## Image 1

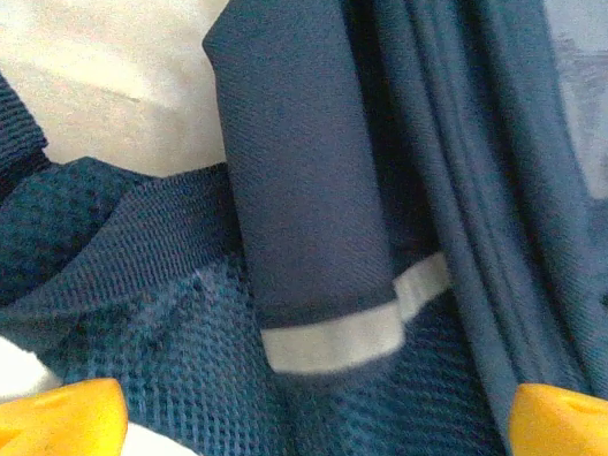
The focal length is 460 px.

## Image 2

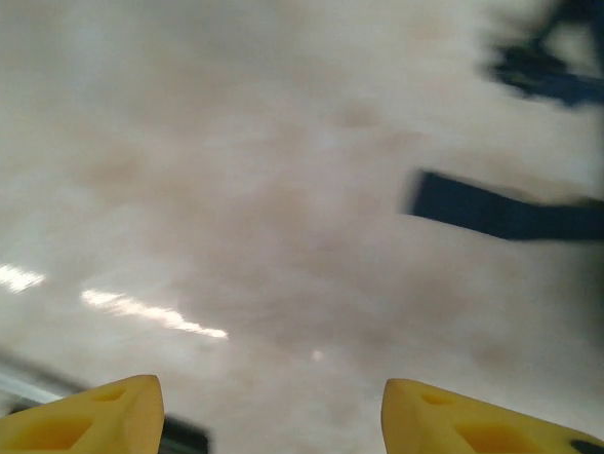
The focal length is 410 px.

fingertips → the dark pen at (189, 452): 16.4 centimetres.
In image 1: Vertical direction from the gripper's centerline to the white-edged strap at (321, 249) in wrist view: Up.
